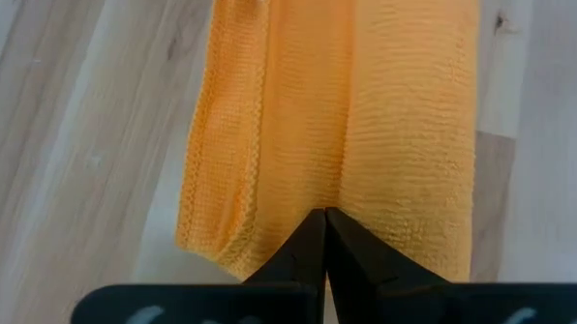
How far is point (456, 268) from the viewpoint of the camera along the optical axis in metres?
0.098

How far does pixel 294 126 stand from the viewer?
4.57 inches

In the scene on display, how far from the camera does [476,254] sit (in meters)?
0.114

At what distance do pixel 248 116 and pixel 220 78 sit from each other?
20 millimetres

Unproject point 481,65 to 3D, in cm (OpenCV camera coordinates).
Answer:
(7.9, -3.9, 12.6)

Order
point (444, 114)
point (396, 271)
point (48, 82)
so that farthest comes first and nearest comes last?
point (48, 82) → point (444, 114) → point (396, 271)

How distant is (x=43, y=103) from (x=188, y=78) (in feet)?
0.187

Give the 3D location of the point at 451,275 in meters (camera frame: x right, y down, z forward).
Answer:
(0.052, 0.036, 0.098)

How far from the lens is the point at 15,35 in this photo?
0.418ft

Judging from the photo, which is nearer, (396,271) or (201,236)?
(396,271)

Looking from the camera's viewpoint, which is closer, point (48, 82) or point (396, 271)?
point (396, 271)

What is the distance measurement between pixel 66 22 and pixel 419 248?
0.160 meters

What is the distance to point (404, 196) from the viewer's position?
0.329ft

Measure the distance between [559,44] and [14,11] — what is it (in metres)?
0.224

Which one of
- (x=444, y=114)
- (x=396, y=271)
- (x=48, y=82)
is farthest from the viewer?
(x=48, y=82)

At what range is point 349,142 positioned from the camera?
0.110 meters

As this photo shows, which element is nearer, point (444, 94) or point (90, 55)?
point (444, 94)

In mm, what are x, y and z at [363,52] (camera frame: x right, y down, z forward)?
(27, -39, 113)

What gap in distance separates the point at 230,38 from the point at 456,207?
0.102 m

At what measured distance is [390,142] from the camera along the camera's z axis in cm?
10.3

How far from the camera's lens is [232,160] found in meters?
0.115

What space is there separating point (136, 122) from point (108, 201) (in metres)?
0.031

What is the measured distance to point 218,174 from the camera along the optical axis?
11.5 centimetres
